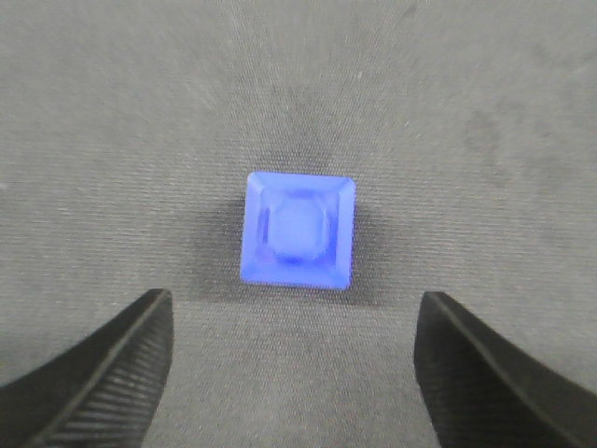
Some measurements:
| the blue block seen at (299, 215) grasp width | 4.7 cm |
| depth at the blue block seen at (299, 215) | 17.8 cm |
